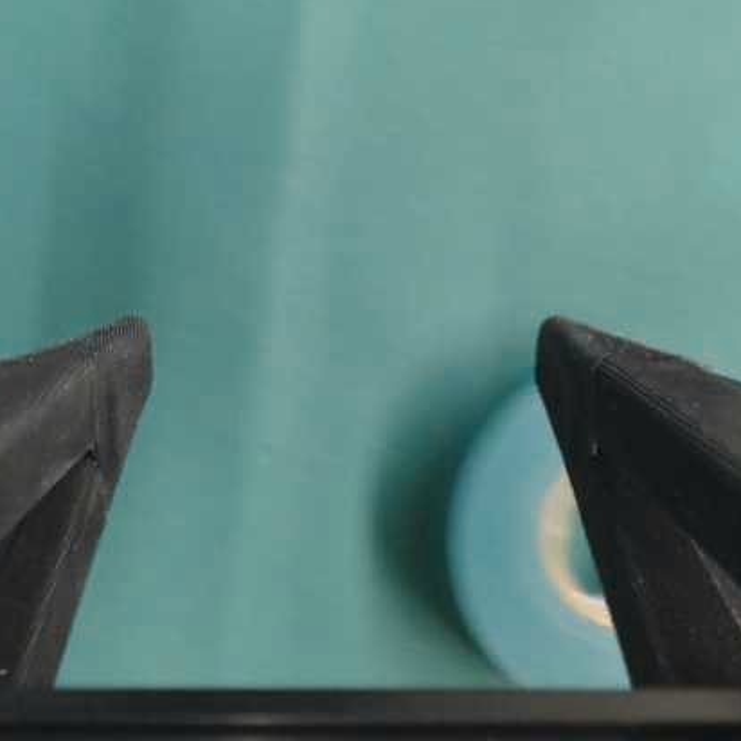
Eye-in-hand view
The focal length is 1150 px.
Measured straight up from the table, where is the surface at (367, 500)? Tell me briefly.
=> Measured up from the table, the surface at (367, 500) is at 0.000 meters.
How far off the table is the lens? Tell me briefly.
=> The lens's height over the table is 0.228 meters.
